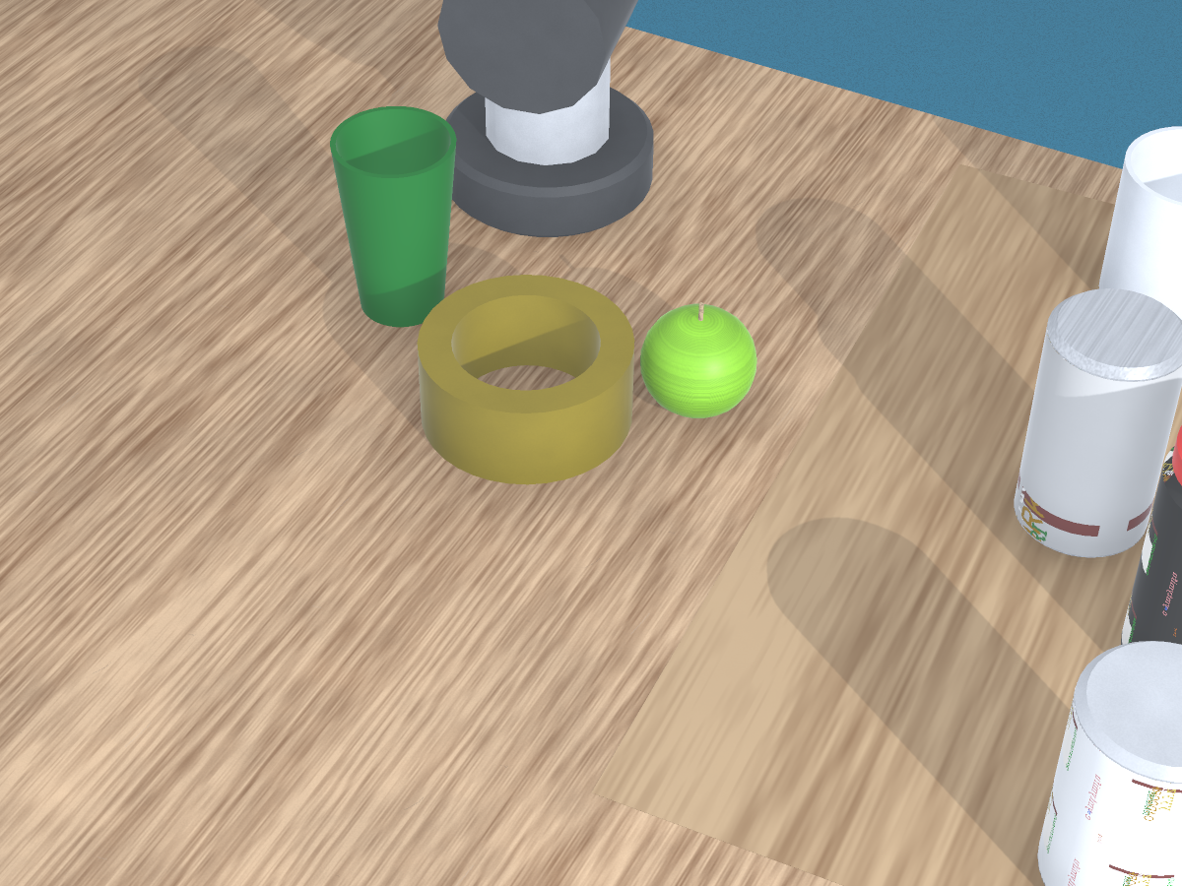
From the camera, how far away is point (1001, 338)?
123.0 centimetres

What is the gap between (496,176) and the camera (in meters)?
1.28

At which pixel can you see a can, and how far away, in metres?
[1099, 421], 1.042 metres

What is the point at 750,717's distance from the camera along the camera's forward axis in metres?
1.03

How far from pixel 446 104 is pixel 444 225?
0.21 m

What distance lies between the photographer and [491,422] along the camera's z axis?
111.5 cm

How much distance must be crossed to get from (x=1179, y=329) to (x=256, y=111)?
0.61 m

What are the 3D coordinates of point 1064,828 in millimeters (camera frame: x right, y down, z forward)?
(193, 158, 922)

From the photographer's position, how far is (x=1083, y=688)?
2.942ft

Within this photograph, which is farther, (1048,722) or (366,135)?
(366,135)

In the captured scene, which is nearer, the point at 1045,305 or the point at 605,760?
the point at 605,760

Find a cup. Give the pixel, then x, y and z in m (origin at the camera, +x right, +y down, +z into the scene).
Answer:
(396, 208), at (-0.101, -0.122, 1.168)

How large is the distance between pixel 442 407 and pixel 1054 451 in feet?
0.99

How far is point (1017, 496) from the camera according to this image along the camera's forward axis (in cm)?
111.6

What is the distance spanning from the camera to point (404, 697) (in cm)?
103.4

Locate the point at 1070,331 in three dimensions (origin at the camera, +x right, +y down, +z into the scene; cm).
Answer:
(22.1, -5.2, 104.2)

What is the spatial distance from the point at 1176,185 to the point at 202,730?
618 mm

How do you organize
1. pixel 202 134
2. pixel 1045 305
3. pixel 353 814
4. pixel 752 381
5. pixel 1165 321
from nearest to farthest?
pixel 353 814
pixel 1165 321
pixel 752 381
pixel 1045 305
pixel 202 134

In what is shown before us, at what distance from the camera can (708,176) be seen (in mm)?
1339
